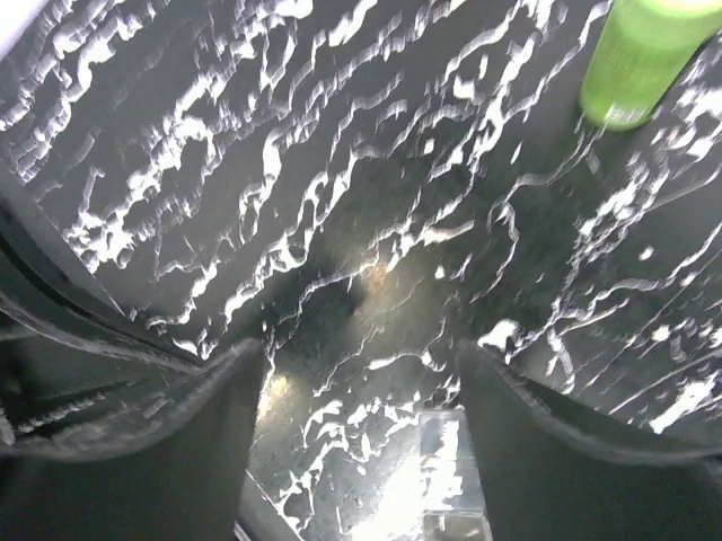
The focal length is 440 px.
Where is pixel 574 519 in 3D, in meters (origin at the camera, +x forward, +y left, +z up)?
(0.072, -0.035, -0.040)

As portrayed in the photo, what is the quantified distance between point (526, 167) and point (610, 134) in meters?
0.06

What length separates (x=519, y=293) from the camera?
28.3cm

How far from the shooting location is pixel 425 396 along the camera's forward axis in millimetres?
289

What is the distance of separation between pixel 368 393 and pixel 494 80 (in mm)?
234

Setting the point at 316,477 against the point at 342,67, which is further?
the point at 342,67

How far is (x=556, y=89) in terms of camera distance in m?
0.29

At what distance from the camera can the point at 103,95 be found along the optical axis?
39.7 cm

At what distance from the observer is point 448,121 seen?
12.25 inches

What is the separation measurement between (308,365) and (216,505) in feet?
0.71

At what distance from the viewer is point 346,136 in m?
0.33

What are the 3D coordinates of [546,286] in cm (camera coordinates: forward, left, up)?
(28.0, -11.5, -0.7)

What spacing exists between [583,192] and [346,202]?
0.16m

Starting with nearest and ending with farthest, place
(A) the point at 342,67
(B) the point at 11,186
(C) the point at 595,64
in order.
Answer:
(C) the point at 595,64
(A) the point at 342,67
(B) the point at 11,186

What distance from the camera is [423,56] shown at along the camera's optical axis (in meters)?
0.32

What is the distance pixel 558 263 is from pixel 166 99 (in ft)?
1.12

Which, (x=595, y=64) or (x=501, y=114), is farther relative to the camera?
(x=501, y=114)

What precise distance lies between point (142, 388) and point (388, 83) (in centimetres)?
26.1

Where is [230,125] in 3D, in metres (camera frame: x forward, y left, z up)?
(0.357, 0.109, 0.121)

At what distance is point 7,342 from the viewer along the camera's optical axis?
0.15 m

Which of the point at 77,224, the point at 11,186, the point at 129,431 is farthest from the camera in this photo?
the point at 11,186

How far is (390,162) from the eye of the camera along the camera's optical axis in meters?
0.32

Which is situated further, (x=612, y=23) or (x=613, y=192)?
(x=613, y=192)
